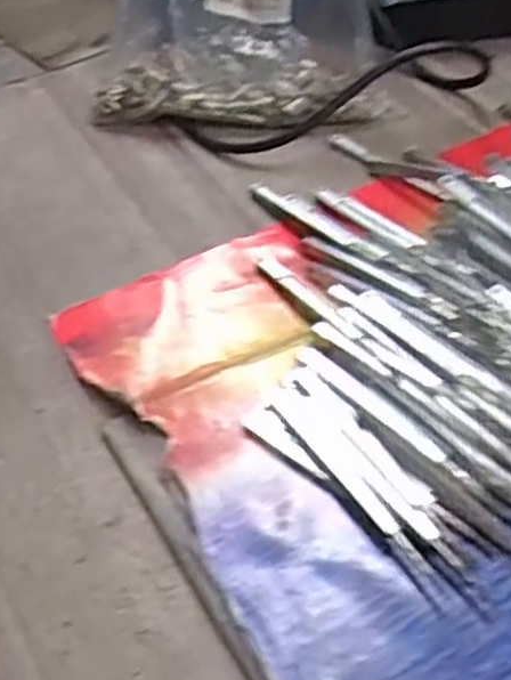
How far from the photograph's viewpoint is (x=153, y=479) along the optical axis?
0.303 m

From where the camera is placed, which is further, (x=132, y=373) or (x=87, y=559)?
(x=132, y=373)

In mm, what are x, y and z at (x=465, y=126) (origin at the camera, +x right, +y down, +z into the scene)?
(116, -118, 445)

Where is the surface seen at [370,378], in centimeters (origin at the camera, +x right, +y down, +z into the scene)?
(4.5, 1.5, 32.5)

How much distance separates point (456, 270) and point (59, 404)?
175 millimetres

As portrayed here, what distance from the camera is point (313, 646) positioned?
267 mm

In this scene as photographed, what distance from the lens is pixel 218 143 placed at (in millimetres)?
430

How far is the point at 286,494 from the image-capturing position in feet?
0.991

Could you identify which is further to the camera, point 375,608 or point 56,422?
point 56,422

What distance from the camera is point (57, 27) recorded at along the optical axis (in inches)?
19.69

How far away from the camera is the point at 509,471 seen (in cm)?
30.5

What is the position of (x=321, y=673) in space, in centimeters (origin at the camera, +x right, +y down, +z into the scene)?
(2.0, 10.1, 26.1)

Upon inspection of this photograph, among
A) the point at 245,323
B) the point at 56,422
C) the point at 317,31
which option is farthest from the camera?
the point at 317,31

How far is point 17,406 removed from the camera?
0.325m

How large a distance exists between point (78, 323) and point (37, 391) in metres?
0.037

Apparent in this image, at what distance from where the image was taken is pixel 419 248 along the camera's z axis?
362 millimetres

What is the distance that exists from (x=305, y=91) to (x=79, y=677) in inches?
12.19

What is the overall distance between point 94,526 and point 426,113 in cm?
29.0

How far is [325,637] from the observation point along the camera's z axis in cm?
26.9

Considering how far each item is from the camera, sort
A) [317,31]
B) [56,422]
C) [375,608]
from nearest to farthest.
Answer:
[375,608] < [56,422] < [317,31]

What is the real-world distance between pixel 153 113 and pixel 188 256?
103mm

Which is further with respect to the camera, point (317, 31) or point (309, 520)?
point (317, 31)

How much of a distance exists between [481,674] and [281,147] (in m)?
0.260
